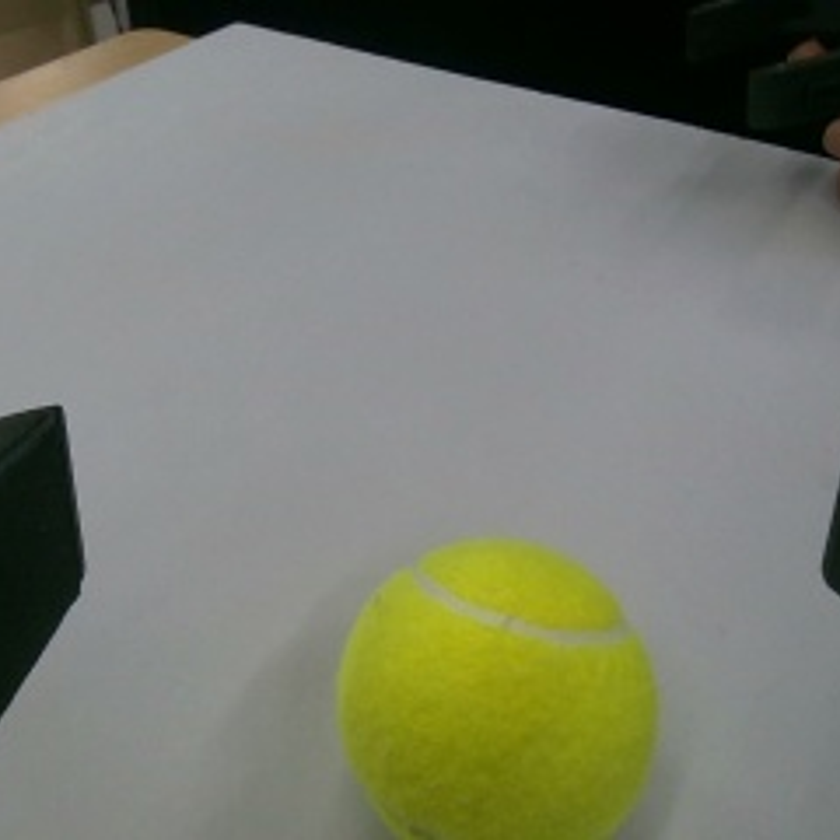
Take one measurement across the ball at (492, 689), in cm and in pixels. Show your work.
True size ≈ 6.4 cm
Endpoints: (337, 689), (656, 689)
Size in the image = 656 − 337 = 319 px
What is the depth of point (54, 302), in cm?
32.4
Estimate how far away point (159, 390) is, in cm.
28.6
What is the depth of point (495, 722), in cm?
13.6
